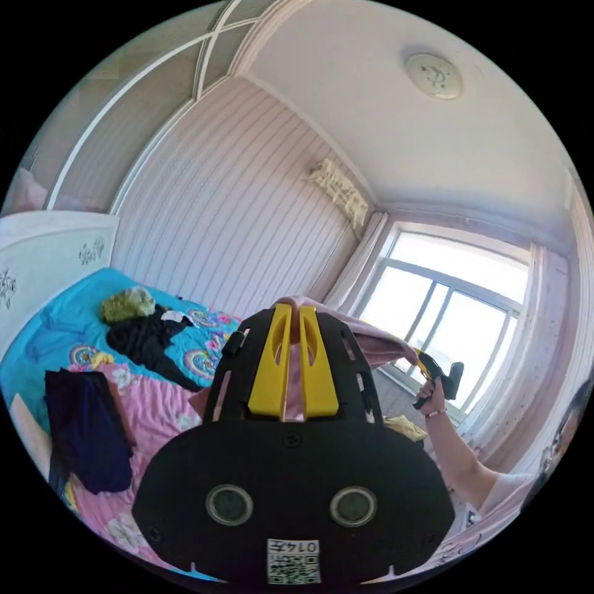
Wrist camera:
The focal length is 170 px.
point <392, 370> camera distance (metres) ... 1.804
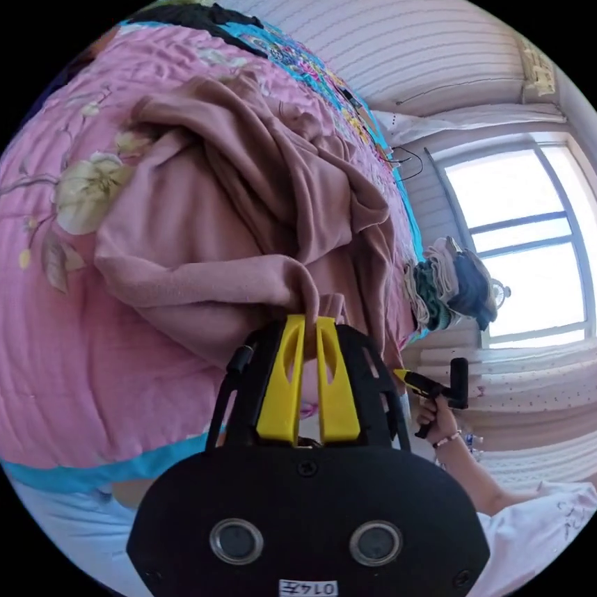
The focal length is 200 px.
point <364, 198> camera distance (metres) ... 0.247
